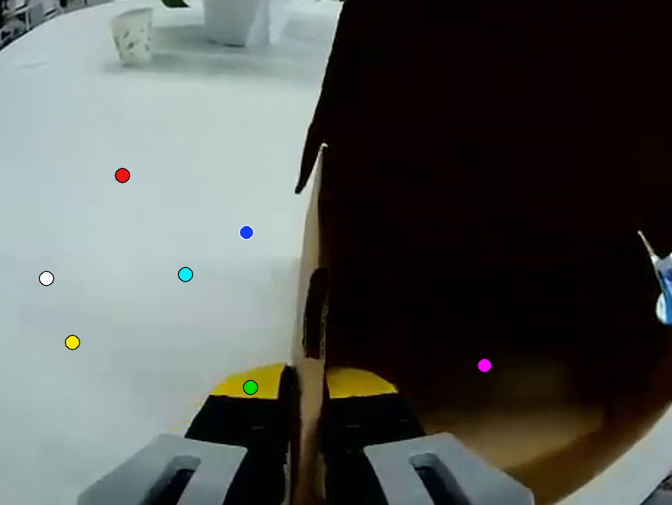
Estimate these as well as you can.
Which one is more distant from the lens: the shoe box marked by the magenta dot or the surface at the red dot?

the surface at the red dot

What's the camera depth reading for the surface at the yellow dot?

approximately 13.4 centimeters

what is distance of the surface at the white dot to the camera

approximately 14.9 centimeters

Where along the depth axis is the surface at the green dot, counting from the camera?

approximately 9.0 centimeters

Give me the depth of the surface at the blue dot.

approximately 20.7 centimeters

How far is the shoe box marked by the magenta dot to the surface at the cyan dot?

approximately 19.9 centimeters

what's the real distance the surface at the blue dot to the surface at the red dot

approximately 13.0 centimeters

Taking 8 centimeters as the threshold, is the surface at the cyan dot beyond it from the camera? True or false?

true

